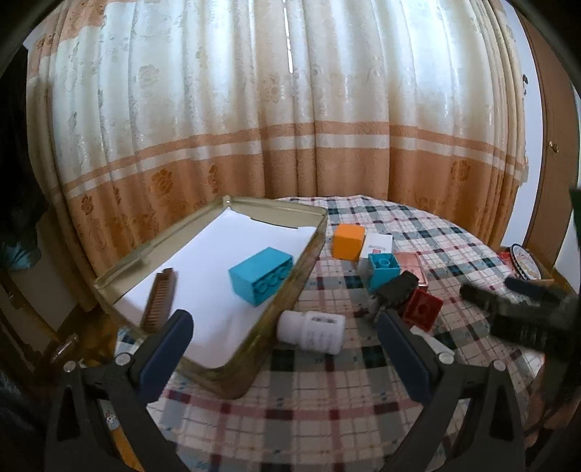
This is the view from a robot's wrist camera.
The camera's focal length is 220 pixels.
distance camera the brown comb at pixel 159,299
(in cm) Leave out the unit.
20.9
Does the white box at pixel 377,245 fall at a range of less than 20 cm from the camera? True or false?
False
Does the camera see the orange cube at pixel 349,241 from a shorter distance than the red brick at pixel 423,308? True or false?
False
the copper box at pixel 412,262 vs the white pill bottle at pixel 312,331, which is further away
copper box
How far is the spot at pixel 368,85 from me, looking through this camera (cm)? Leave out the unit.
38.1
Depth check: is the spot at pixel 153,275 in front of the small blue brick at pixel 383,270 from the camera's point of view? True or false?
False
